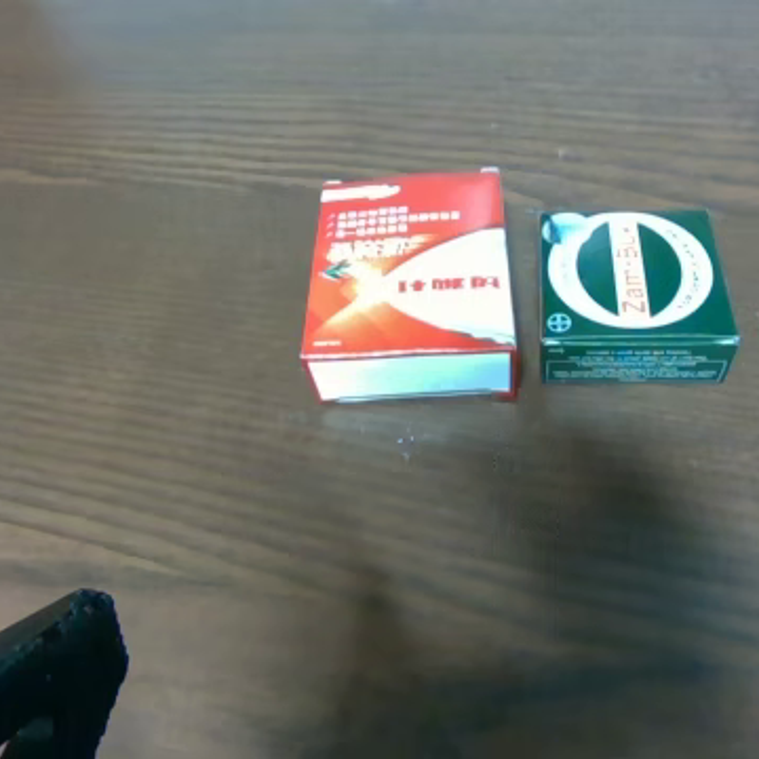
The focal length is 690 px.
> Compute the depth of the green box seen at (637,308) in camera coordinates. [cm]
22.7 cm
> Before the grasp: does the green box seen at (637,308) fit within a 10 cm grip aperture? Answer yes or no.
yes
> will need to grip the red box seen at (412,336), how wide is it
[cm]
6.9 cm
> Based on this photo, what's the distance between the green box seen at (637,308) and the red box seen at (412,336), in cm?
7.5 cm
